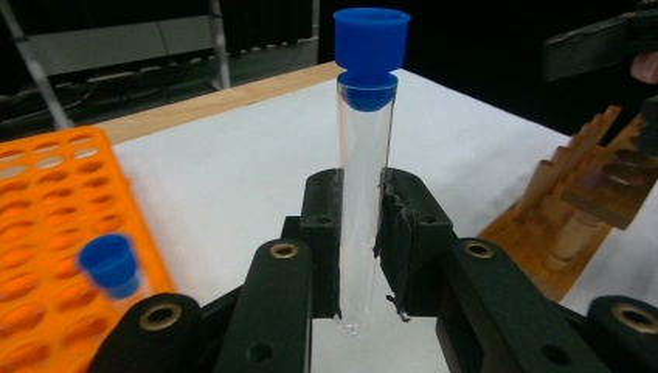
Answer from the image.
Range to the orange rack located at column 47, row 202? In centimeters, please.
approximately 21.6 centimeters
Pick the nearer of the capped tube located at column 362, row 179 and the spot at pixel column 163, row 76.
the capped tube located at column 362, row 179
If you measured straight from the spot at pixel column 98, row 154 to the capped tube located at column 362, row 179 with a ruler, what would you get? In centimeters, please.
approximately 25.6 centimeters
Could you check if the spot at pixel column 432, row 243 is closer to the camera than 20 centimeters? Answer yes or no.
yes
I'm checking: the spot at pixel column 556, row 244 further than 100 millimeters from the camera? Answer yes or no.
yes
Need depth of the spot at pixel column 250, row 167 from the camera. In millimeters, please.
approximately 335 millimeters
